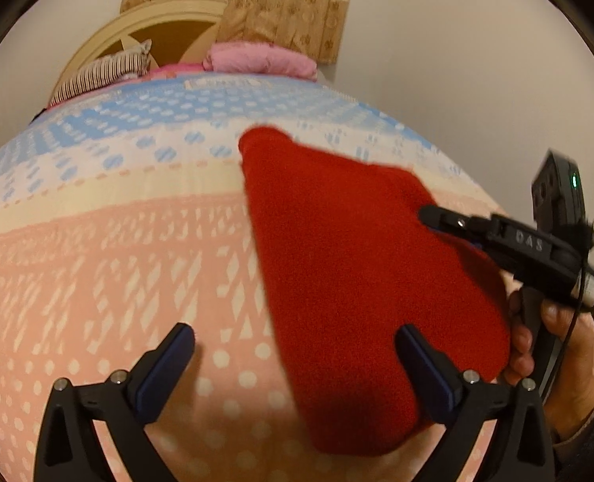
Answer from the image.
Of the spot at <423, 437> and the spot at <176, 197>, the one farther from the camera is the spot at <176, 197>.
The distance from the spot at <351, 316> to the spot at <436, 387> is 2.2 inches.
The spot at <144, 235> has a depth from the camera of 6.7 inches.
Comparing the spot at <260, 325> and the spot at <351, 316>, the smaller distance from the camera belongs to the spot at <351, 316>.
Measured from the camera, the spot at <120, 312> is 4.7 inches away.
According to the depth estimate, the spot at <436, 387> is 2.5 inches from the camera.
